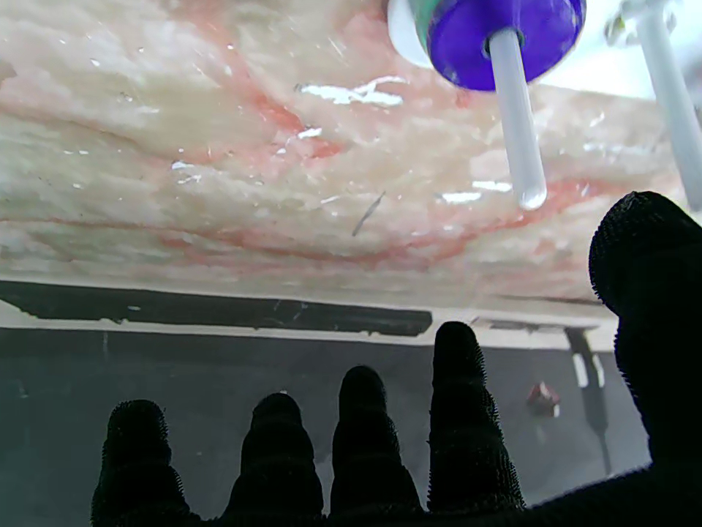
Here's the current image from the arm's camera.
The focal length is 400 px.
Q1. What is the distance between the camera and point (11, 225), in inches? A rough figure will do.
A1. I'd estimate 15 inches.

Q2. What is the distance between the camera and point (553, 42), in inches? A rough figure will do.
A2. I'd estimate 6 inches.

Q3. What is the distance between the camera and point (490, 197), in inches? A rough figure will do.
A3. I'd estimate 14 inches.

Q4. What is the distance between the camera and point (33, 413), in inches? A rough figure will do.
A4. I'd estimate 17 inches.

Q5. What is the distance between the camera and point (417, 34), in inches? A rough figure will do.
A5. I'd estimate 7 inches.

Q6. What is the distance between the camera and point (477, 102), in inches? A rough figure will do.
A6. I'd estimate 9 inches.

